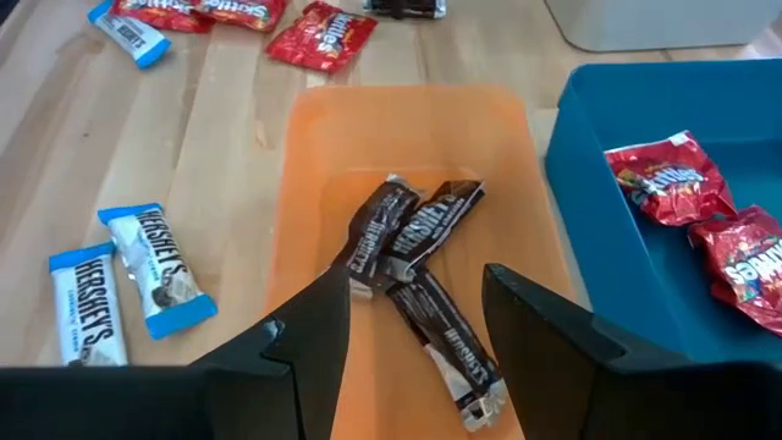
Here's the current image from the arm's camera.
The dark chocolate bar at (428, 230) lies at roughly 233 mm from the camera.
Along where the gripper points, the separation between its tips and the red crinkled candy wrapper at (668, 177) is 147 mm.
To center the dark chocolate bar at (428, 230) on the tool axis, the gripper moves 11 mm right and 33 mm down.
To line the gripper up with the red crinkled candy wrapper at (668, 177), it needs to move 165 mm right.
